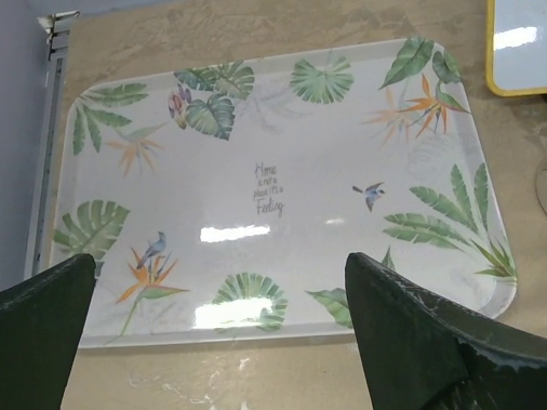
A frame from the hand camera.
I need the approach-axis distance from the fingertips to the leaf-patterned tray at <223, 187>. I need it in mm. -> Approx. 225 mm.
